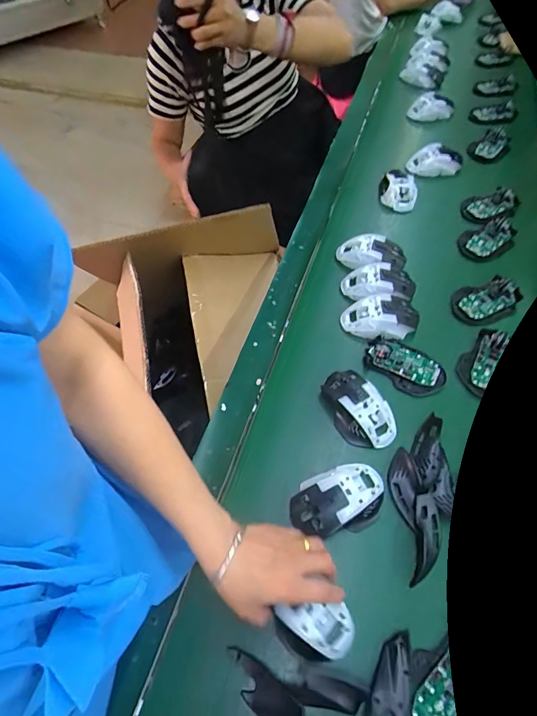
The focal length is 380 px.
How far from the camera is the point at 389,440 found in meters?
0.50

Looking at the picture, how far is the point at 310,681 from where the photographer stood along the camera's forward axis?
0.36 metres

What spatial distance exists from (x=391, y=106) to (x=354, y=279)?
0.59 meters

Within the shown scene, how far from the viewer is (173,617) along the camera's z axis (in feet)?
1.33

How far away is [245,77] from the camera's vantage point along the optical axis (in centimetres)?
89.1

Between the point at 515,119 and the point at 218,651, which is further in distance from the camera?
the point at 515,119

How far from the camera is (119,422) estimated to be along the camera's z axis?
12.60 inches

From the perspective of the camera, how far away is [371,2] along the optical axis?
1119 millimetres

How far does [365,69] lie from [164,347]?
136.8cm

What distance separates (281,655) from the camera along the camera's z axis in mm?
387

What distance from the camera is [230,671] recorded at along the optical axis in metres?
0.38

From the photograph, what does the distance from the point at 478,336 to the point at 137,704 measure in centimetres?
61.5

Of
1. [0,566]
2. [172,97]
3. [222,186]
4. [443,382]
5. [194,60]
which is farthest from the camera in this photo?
[222,186]

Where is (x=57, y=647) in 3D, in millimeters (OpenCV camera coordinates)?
(-99, 136, 180)

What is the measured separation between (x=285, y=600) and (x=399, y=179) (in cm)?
72.1

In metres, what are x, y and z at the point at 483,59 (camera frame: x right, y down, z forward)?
(0.604, -0.839, 1.079)

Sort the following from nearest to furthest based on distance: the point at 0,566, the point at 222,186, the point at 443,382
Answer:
the point at 0,566 → the point at 443,382 → the point at 222,186

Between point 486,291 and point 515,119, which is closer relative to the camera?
point 486,291

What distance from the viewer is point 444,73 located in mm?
991

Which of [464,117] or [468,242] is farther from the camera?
[464,117]

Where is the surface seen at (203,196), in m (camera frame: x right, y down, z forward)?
(-0.196, -0.490, 1.163)

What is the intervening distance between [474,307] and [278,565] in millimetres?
482

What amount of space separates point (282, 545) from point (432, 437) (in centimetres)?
24.1
